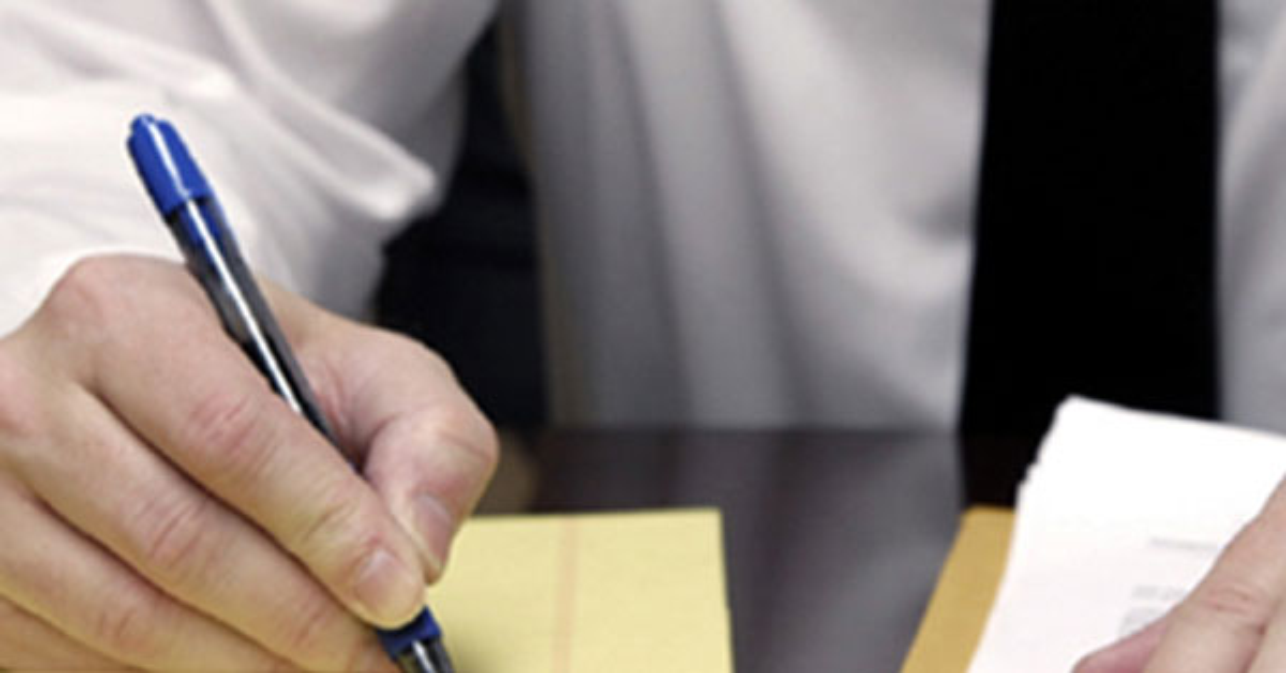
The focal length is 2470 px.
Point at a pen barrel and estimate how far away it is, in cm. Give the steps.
Location: (243, 305)
Edges: (183, 204), (346, 455)
Span in the image = √((346 - 183)² + (455 - 204)²) = 299 px
Actual span ≈ 6.6 cm
Depth = focal length · actual span / span in the image = 2470 · 6.6 / 299 = 54.5 cm
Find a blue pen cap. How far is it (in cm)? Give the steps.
Location: (166, 163)
Edges: (138, 116), (187, 200)
Span in the image = √((187 - 138)² + (200 - 116)²) = 97 px
Actual span ≈ 2.1 cm
Depth = focal length · actual span / span in the image = 2470 · 2.1 / 97 = 53.5 cm
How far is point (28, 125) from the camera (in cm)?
70.1
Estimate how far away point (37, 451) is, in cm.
54.4
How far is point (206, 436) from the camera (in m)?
0.53
